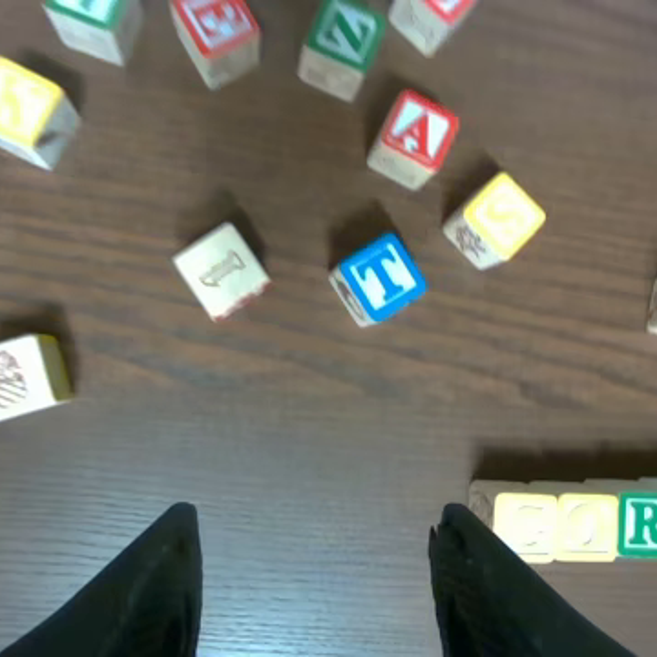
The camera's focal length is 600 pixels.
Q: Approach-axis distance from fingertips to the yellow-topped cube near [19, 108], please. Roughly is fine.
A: 0.19 metres.
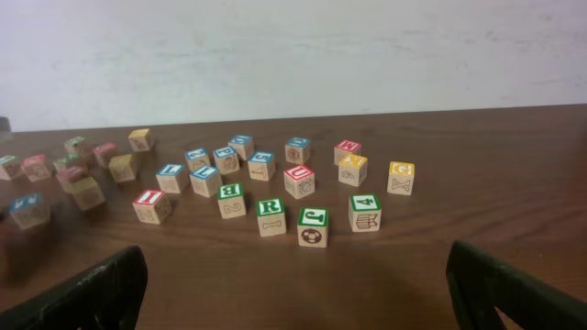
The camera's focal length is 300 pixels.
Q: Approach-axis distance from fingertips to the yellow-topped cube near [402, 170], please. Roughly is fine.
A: 0.27 metres.
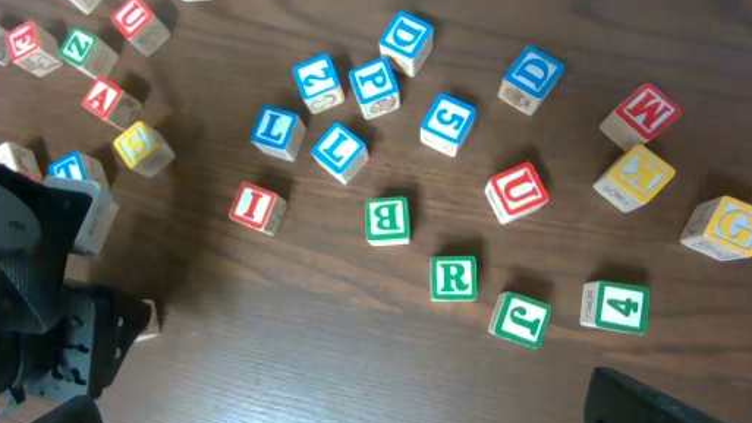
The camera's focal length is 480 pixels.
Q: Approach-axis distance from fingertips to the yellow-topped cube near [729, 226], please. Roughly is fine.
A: 0.20 metres.
